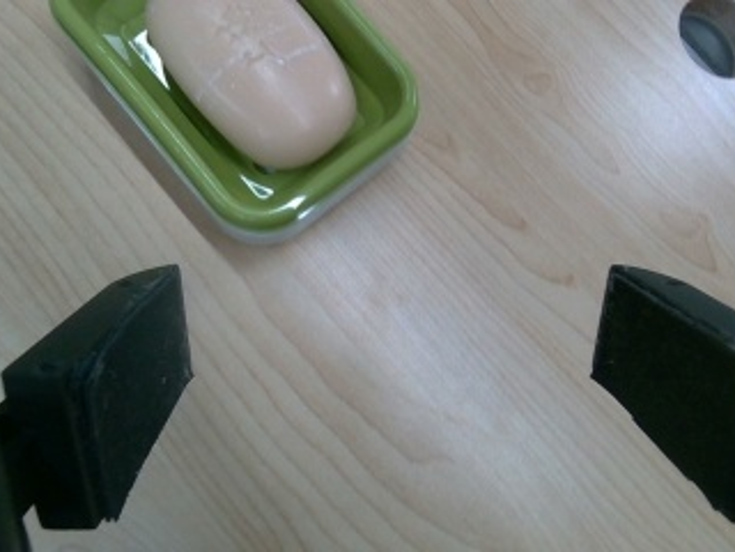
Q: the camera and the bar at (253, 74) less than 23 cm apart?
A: Yes
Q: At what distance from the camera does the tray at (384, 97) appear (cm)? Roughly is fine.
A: That's 20 cm.
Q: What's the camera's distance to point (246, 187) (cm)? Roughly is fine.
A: Its depth is about 20 cm.
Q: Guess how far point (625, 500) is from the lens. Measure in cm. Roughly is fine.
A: It's about 21 cm away.
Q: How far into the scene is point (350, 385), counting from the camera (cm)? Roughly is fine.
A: About 20 cm.
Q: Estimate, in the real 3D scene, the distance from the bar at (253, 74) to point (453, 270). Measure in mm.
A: Looks like 112 mm.
